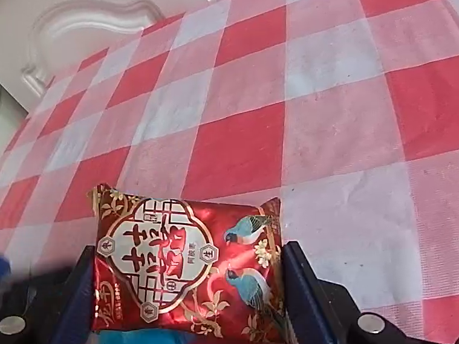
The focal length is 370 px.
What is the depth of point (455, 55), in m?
0.142
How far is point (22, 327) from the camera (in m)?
0.073
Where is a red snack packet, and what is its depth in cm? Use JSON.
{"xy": [175, 263], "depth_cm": 10.9}
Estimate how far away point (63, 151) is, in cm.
31.0
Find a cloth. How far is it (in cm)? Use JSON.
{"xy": [457, 116], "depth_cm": 12.5}
